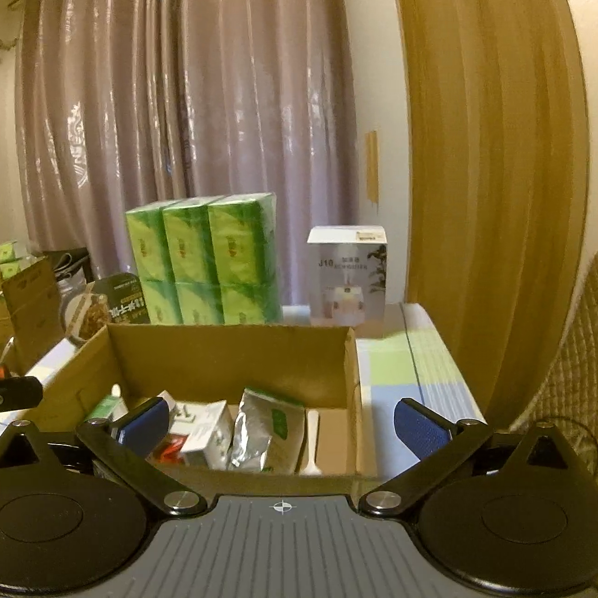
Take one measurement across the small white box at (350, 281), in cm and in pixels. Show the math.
Real size ≈ 13.1 cm
Edges: (308, 281), (385, 281)
Size in the image = 385 − 308 = 77 px
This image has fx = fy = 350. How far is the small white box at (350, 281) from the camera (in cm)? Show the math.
Depth = focal length × real size ÷ size in the image = 350 × 13.1 ÷ 77 = 59.5 cm
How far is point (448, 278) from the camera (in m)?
0.773
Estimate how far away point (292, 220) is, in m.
1.551
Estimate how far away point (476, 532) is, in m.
0.042
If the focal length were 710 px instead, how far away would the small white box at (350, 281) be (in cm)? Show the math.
Depth = focal length × real size ÷ size in the image = 710 × 13.1 ÷ 77 = 120.8 cm
